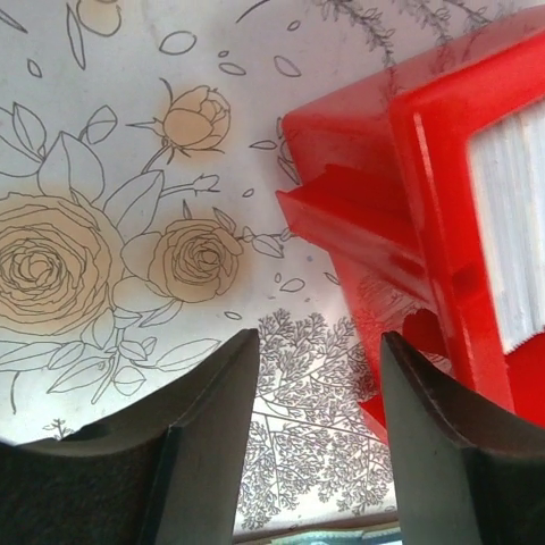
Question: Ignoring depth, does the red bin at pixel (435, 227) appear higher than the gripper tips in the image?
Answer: Yes.

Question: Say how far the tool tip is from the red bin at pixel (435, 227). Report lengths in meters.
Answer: 0.075 m.

